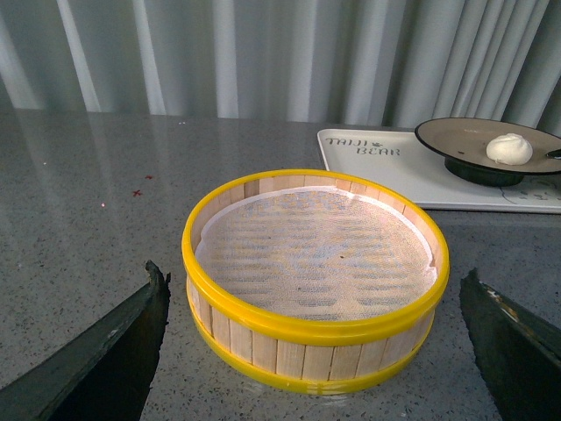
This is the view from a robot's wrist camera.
fingertip plane to the basket near (304,354) (cm): 6.7
Gripper-view vertical move to the basket near (304,354): down
